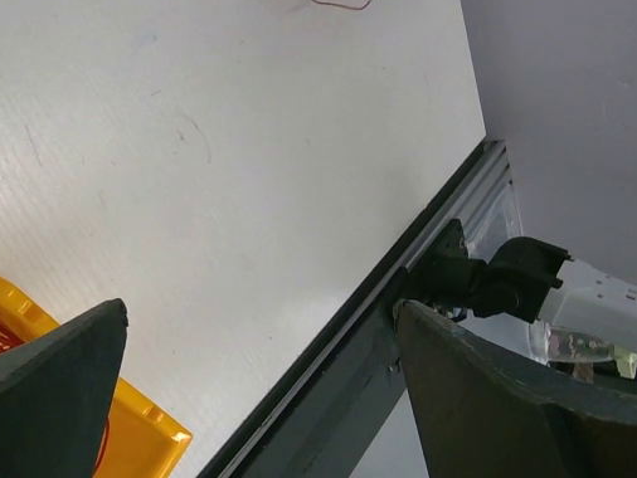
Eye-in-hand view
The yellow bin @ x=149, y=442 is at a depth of 27.7 cm.
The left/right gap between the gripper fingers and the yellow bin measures 6.3 cm left.
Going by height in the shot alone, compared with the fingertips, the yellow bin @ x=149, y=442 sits lower.
